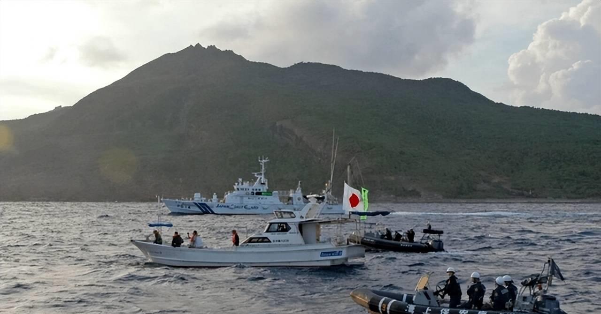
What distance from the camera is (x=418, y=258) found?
38.1 m

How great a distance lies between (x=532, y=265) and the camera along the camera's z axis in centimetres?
3509

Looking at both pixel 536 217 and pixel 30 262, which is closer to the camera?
pixel 30 262

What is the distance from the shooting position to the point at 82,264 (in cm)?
3603

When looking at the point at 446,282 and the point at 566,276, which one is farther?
the point at 566,276

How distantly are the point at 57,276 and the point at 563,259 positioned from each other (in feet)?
93.3

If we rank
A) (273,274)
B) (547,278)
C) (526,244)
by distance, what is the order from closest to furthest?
1. (547,278)
2. (273,274)
3. (526,244)

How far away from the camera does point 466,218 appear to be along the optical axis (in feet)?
255

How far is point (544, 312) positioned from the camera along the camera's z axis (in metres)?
18.6

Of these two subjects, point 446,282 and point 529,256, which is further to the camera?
point 529,256

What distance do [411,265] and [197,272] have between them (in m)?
12.0

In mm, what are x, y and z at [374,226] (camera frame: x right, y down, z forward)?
(7595, 7161, 65000)

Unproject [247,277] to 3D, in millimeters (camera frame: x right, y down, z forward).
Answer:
(-2533, 5797, 30344)

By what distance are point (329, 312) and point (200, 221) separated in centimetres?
5539

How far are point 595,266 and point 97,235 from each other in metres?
38.9

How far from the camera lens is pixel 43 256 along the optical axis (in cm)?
3966

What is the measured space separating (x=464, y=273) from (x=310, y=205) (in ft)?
28.7

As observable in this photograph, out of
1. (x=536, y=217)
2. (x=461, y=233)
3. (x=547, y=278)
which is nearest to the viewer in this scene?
(x=547, y=278)

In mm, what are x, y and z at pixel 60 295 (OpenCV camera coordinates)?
(-10102, 5867, 26672)

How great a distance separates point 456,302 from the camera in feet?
66.5

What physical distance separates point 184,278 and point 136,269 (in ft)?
13.6

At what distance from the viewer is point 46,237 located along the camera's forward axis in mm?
53344

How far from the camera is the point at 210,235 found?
54.2 m
